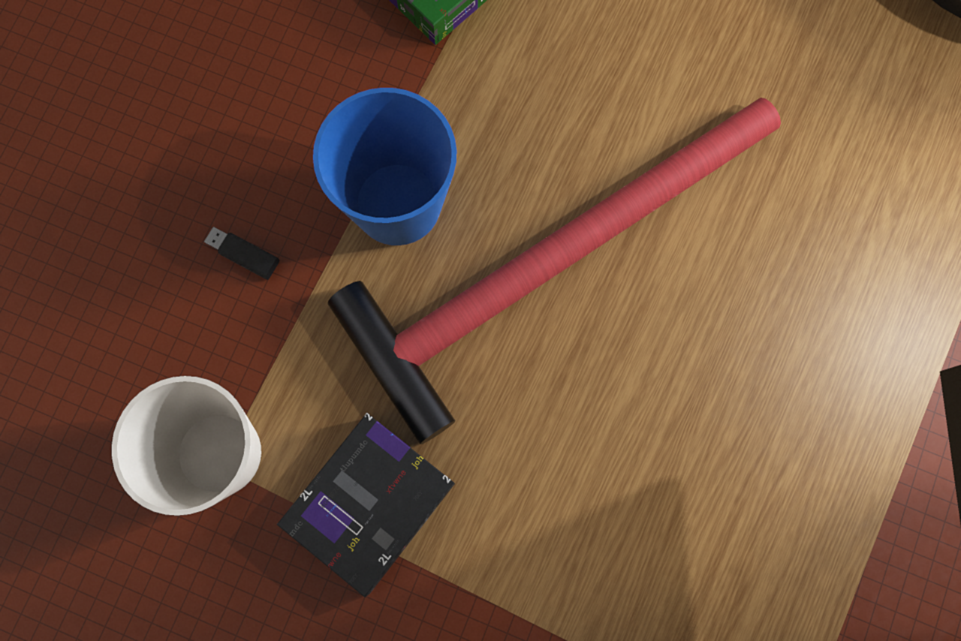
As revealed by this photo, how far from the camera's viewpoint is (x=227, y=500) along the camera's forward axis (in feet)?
1.948

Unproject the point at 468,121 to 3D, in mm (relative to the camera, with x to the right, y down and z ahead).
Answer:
(-9, -138, 647)

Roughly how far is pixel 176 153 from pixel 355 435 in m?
0.238

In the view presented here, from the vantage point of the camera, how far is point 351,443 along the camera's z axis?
0.574 metres

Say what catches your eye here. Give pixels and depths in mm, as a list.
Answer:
- box (366,505): 566 mm
- plug (242,253): 617 mm

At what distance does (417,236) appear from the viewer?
61.5 cm

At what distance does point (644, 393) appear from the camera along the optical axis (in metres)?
0.608

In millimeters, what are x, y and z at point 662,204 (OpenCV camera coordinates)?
(121, -77, 620)

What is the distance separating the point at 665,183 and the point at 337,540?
0.309m

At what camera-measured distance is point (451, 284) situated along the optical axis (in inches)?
24.53

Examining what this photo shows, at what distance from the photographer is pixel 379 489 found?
0.568 meters

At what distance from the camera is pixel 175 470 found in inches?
22.99

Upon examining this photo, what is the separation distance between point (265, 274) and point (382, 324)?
8.9cm

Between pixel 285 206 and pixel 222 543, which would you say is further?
pixel 285 206

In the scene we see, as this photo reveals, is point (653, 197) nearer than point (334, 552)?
No

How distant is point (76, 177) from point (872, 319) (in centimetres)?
54.7

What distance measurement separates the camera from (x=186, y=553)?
1.926 feet
